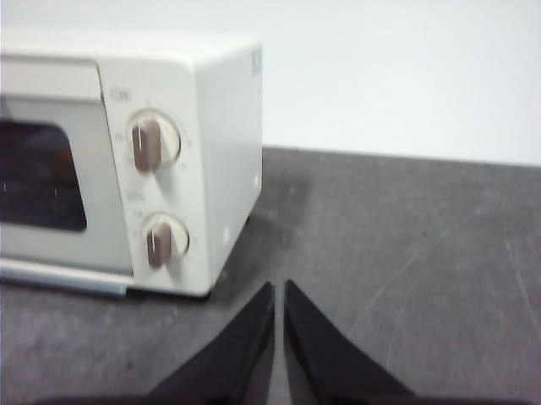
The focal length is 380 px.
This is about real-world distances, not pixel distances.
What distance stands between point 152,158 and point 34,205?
0.129 metres

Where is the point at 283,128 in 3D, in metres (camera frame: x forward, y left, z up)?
(0.718, -0.012, 0.138)

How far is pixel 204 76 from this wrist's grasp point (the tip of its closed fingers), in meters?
0.168

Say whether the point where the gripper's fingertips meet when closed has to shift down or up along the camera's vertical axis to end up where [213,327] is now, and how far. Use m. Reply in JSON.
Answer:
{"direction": "down", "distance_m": 0.074}

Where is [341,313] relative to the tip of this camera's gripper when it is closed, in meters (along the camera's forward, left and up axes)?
(0.209, -0.054, -0.068)

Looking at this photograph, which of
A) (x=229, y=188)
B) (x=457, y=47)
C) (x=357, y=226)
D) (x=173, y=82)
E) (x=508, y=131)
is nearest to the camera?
(x=173, y=82)

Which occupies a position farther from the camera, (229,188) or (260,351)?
(229,188)

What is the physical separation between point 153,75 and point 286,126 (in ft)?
1.619

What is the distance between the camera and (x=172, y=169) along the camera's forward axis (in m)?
0.261

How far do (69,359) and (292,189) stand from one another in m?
0.359

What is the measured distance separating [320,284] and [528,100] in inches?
20.65

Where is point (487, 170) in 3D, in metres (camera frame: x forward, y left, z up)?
(0.659, -0.361, 0.053)

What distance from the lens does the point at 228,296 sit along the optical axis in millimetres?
347

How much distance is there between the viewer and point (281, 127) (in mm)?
719

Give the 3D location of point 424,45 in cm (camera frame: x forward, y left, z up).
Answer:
(62.0, -23.9, 25.4)

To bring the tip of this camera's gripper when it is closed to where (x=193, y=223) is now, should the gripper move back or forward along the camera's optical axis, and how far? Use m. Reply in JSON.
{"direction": "forward", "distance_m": 0.155}

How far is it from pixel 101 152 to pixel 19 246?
0.130 m

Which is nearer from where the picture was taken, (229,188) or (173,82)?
(173,82)

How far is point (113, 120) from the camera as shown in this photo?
0.828 ft

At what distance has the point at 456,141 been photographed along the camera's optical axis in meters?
0.684

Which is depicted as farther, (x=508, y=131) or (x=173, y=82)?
(x=508, y=131)

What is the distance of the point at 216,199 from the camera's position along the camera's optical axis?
0.294 m

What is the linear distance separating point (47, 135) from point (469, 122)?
0.641 m

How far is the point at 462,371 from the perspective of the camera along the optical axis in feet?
0.922

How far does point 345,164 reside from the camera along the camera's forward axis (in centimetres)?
66.4

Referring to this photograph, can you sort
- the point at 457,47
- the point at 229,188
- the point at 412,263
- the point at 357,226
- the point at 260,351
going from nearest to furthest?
the point at 260,351 → the point at 229,188 → the point at 412,263 → the point at 357,226 → the point at 457,47

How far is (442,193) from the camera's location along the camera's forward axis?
56.6cm
